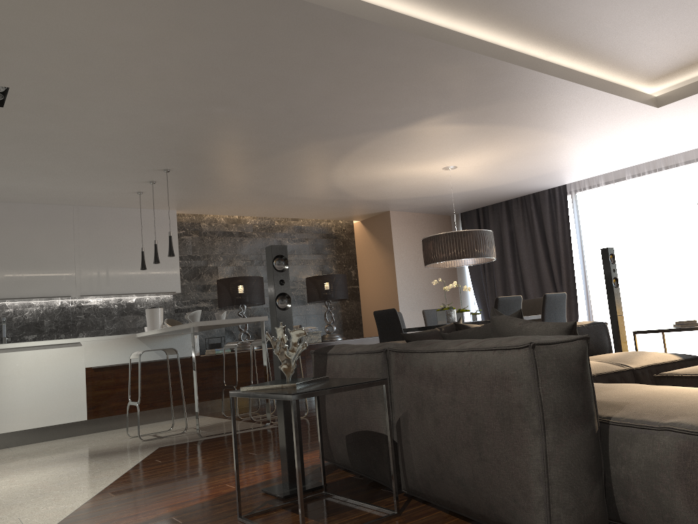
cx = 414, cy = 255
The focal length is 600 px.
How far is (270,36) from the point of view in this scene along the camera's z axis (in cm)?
345

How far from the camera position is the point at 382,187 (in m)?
7.40

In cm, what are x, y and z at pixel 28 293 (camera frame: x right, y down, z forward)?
(-410, 39, 636)

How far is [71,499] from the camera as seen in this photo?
3.36 meters

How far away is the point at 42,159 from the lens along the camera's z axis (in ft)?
16.9

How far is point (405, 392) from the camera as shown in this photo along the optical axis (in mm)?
2625

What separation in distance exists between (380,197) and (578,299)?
3.23m

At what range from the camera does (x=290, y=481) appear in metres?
3.04

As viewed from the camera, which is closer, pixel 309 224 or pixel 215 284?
pixel 215 284

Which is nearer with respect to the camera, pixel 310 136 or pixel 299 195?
pixel 310 136

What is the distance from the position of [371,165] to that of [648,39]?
2980 millimetres

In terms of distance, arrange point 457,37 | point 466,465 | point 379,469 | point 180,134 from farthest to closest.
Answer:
1. point 180,134
2. point 457,37
3. point 379,469
4. point 466,465

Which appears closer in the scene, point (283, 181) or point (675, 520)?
point (675, 520)

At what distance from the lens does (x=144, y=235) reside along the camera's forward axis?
719cm

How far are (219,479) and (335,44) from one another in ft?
8.75

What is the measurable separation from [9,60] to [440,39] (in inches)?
98.8

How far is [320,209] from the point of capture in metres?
8.26

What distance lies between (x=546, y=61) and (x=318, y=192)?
363 cm

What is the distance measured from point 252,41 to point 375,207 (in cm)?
506

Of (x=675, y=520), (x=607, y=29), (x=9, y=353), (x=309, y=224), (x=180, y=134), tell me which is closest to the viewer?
(x=675, y=520)

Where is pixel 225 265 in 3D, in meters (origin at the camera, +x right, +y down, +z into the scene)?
(-2.57, 0.13, 8.14)

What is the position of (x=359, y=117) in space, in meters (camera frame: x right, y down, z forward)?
(-0.45, -1.13, 4.89)

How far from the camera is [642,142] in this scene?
256 inches
